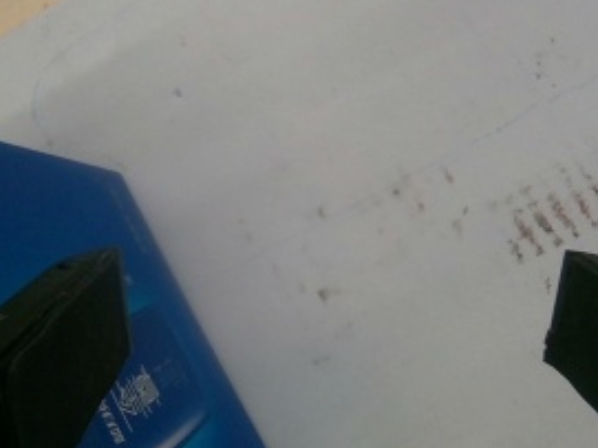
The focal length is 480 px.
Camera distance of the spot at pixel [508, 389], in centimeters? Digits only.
28.8
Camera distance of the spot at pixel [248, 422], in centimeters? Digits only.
29.7
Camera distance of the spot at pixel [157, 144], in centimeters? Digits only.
30.9
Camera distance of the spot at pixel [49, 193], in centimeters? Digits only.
21.6
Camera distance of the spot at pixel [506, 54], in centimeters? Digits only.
28.6
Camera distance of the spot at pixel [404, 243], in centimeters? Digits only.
29.3
